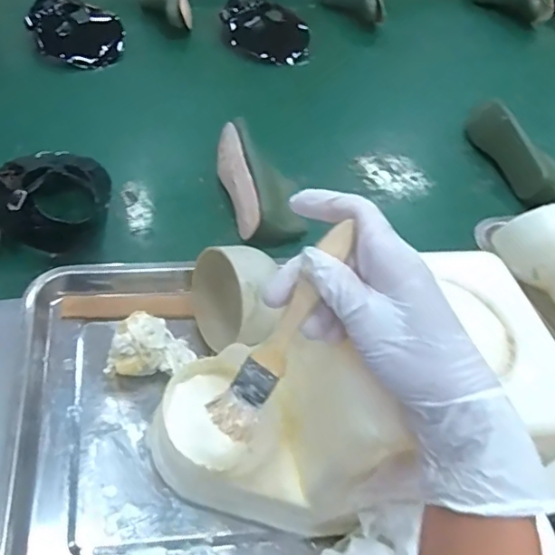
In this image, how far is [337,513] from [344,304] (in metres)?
0.18

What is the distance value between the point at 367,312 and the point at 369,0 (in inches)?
36.72

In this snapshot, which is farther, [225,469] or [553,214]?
[553,214]

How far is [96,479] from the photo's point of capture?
418mm

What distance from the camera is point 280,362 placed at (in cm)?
33.9

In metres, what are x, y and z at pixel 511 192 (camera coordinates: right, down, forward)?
(0.313, -0.123, 0.799)

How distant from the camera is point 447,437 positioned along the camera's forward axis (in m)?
0.28

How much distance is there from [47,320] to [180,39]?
666 mm

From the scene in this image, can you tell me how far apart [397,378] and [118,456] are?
0.25 m

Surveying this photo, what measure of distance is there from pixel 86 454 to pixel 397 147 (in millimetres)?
686

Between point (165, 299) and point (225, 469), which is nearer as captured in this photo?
point (225, 469)

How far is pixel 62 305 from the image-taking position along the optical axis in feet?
1.61

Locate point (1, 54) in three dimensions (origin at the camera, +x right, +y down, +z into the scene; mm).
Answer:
(-477, -383, 823)

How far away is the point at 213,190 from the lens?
705 mm

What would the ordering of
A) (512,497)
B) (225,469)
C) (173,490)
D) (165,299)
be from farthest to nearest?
1. (165,299)
2. (173,490)
3. (225,469)
4. (512,497)

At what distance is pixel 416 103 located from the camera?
0.96 meters

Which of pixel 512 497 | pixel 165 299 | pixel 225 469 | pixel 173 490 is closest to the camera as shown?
pixel 512 497

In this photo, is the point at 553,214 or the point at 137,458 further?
the point at 553,214

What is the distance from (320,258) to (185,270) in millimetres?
245

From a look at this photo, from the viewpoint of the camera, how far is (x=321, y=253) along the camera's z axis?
1.035 ft

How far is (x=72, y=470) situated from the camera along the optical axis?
41.7 cm

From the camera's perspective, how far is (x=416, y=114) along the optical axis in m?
0.95

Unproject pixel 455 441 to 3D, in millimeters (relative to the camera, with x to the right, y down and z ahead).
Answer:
(78, 72, 282)
